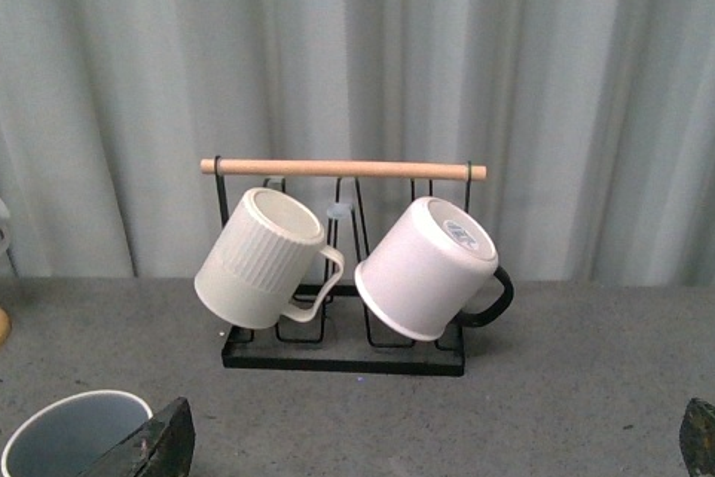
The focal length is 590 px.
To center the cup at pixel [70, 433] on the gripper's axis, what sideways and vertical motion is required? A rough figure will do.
8 in to the left, then 8 in down
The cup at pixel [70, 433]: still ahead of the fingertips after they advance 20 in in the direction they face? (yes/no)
no
